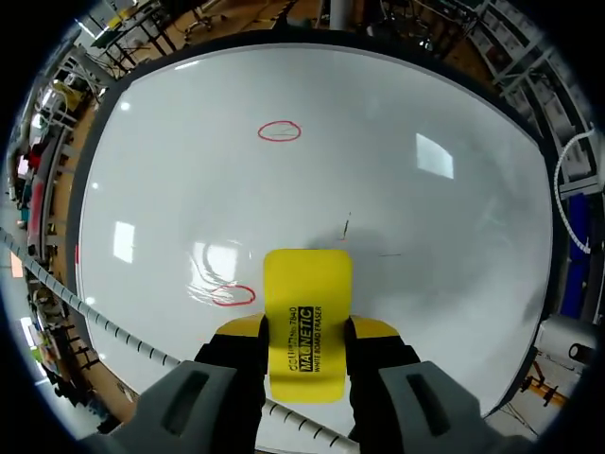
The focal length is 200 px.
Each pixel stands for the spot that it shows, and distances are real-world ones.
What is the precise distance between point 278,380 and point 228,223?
5.24 inches

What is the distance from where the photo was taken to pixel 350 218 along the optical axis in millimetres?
166

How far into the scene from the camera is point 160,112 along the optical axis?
0.596ft

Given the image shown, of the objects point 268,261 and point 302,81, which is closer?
point 268,261

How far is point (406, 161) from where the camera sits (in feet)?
0.546

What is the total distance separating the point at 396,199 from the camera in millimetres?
165

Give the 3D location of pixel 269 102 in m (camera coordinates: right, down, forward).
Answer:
(-0.039, -0.134, 0.174)

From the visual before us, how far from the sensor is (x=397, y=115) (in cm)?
16.9

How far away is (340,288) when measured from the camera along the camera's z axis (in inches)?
3.71

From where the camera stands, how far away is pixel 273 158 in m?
0.171

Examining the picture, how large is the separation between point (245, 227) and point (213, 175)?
6.3cm

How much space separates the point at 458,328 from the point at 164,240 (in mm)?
334

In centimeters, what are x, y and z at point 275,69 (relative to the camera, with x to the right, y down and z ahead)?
(-3.8, -19.2, 17.7)

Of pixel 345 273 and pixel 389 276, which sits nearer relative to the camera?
pixel 345 273

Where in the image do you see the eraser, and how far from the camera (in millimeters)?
(304, 316), 92 millimeters

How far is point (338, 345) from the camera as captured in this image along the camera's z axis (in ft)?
0.296

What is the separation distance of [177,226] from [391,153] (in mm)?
222
